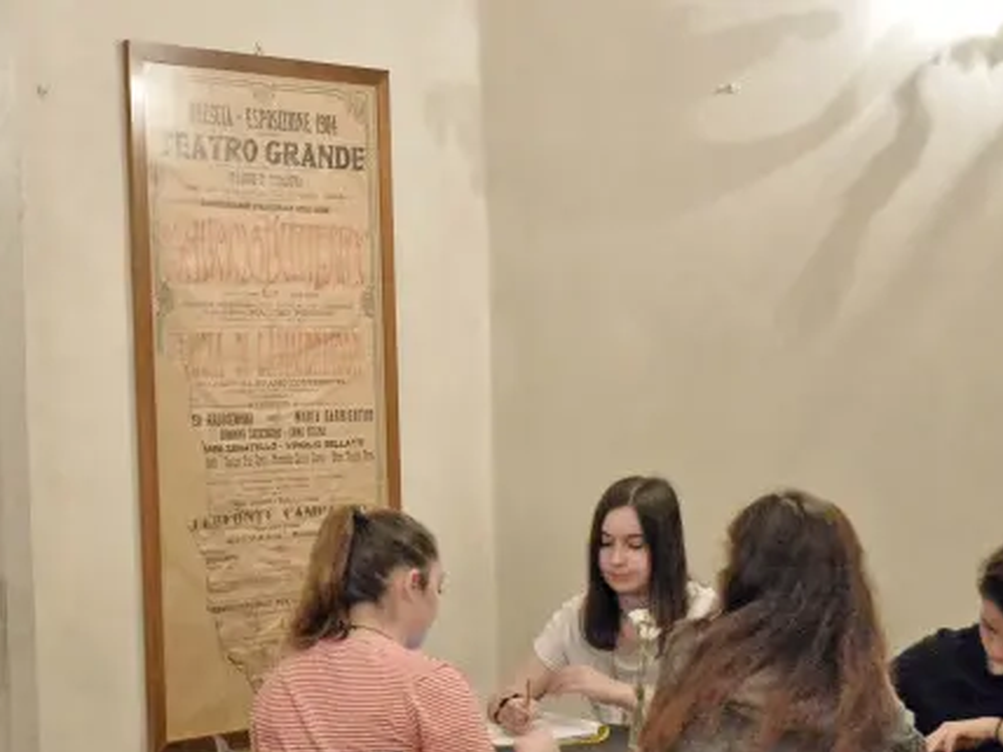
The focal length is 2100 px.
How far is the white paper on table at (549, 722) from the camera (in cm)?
398.0
